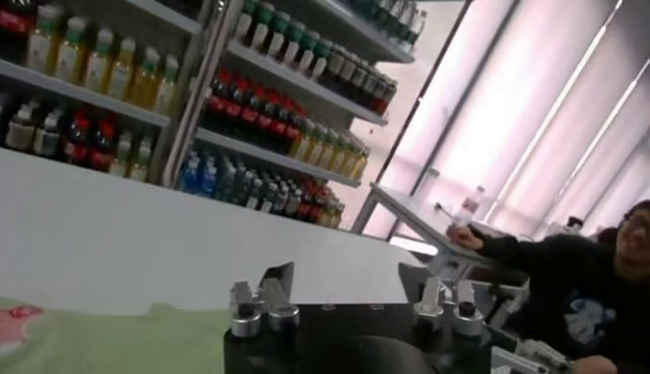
What's the depth to the surface at (318, 233)? Don't use digits.
=> Seventy-three centimetres
The surface at (152, 332) and the surface at (31, 48): which of them is farther from the lens?
=> The surface at (31, 48)
What's the z-distance of the surface at (59, 51) from the camera? Don't use digits.
=> One hundred five centimetres
Tell me if the surface at (498, 99) is nearer to the camera than 150 centimetres. True or false?
=> False
